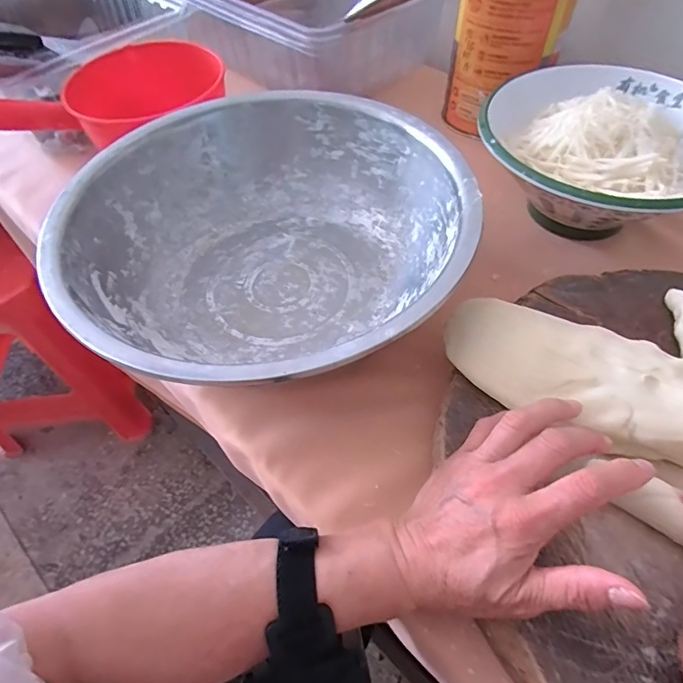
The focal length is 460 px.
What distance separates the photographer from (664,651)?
0.784 ft

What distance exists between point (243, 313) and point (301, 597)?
26.8 cm

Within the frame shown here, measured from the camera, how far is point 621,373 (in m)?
0.30

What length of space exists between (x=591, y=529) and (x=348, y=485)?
158mm

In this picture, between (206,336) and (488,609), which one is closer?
(488,609)

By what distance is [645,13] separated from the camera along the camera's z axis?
55.0 cm

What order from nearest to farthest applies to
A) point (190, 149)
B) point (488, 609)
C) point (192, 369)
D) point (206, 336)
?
point (488, 609), point (192, 369), point (206, 336), point (190, 149)

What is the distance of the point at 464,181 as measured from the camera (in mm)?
377

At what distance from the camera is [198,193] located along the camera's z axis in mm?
498

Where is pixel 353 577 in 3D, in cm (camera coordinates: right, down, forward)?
(0.7, 12.8, 24.6)

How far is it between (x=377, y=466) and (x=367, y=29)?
535 mm

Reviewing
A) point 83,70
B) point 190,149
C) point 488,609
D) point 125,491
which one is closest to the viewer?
point 488,609

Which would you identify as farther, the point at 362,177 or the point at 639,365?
the point at 362,177

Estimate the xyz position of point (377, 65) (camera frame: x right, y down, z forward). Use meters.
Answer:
(0.050, -0.382, 0.643)

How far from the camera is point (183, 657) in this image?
225 mm

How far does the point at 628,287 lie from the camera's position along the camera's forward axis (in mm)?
385

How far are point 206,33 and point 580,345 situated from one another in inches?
29.64

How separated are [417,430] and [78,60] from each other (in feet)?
1.87

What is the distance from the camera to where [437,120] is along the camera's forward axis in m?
0.64

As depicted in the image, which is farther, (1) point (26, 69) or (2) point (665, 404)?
(1) point (26, 69)

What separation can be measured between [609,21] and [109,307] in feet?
2.19

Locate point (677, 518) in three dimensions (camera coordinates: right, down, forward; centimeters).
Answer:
(19.0, 10.0, 25.7)

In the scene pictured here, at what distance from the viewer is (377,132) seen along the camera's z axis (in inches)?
18.24
